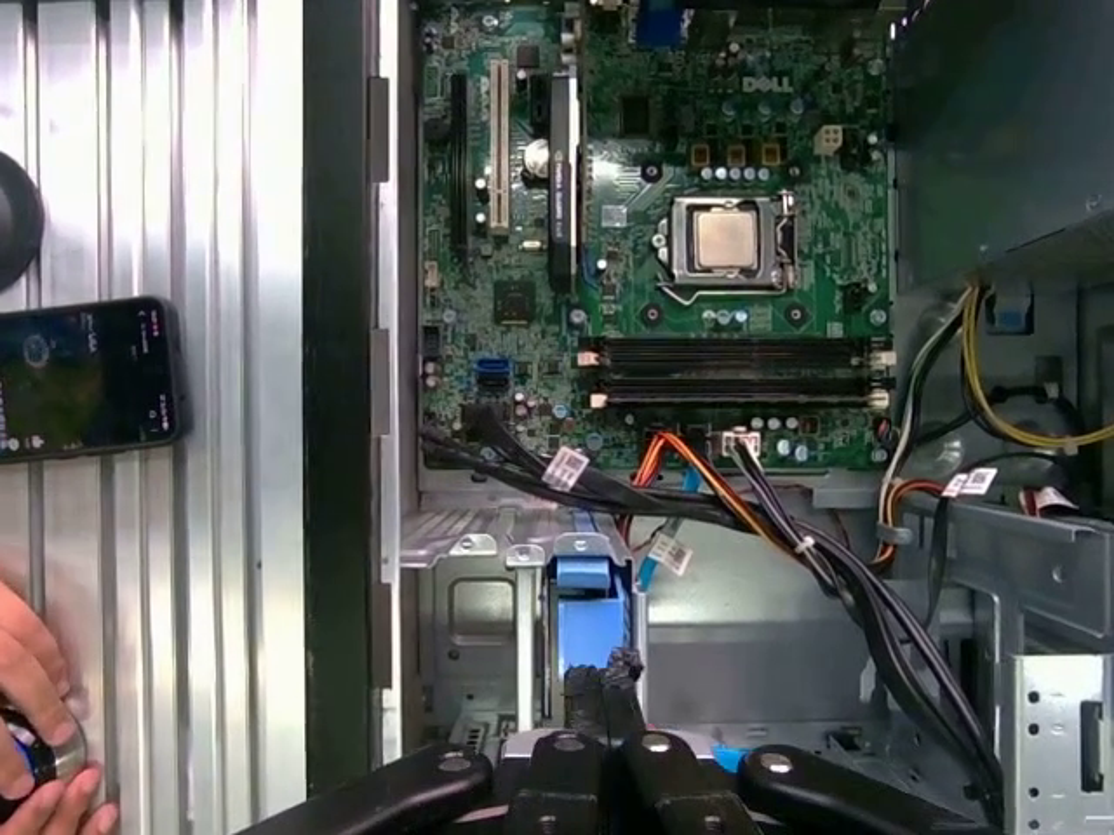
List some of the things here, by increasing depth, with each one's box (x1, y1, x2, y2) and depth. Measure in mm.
- blue plastic latch: [555, 557, 611, 591], 211 mm
- silver CPU processor: [654, 193, 795, 303], 353 mm
- black round object: [641, 303, 663, 327], 356 mm
- black round object: [783, 303, 811, 327], 357 mm
- green computer motherboard: [421, 2, 891, 471], 357 mm
- black round object: [641, 162, 663, 183], 358 mm
- black smartphone: [0, 297, 188, 463], 359 mm
- black round object: [0, 151, 45, 291], 366 mm

